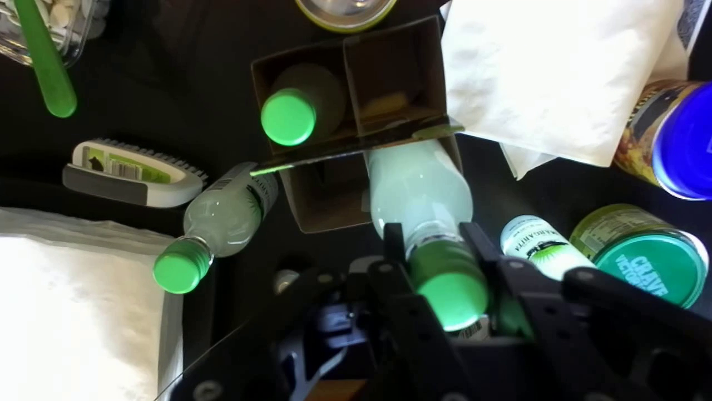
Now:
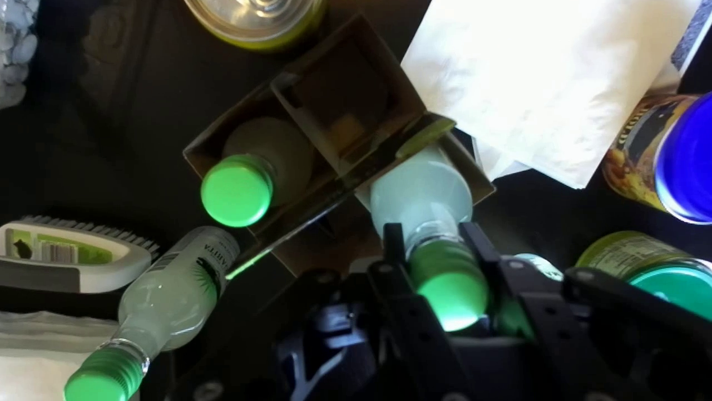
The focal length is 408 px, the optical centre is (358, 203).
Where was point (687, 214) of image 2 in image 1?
[678, 189]
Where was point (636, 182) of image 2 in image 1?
[636, 157]
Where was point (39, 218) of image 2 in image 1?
[109, 140]
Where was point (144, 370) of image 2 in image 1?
[210, 262]
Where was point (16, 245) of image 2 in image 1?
[91, 161]
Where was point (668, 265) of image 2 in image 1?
[654, 233]
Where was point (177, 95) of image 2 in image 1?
[236, 42]
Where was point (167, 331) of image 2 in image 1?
[225, 239]
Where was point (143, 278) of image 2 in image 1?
[202, 196]
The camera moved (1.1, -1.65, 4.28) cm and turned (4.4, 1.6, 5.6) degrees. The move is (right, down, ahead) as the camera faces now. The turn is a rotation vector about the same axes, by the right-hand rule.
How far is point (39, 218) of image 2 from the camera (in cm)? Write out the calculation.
Same point in image 1: (109, 140)
Lens distortion: small
Without the rotation = (109, 140) rotated by (-4.4, -1.6, -5.6) degrees = (91, 196)
Disparity in x = 91 - 39 = 52 px
Pixels from centre = 91 - 358 = -267 px
Depth = (focal length · move right - pixels from centre · move ahead) / disparity = (408 · 1.1 - (-267) · 4.28) / 52 = (448.8 - (-1142.76)) / 52 = 1591.56 / 52 = 30.6 cm
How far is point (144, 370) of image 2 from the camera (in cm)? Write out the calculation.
Same point in image 1: (210, 262)
Lens distortion: small
Without the rotation = (210, 262) rotated by (-4.4, -1.6, -5.6) degrees = (203, 310)
Disparity in y = 310 - 370 = -60 px
Pixels from centre = 310 - 203 = 107 px
Depth = (focal length · move down - pixels from centre · move ahead) / disparity = (408 · (-1.65) - 107 · 4.28) / (-60) = (-673.2 - 457.96) / (-60) = -1131.16 / (-60) = 18.9 cm
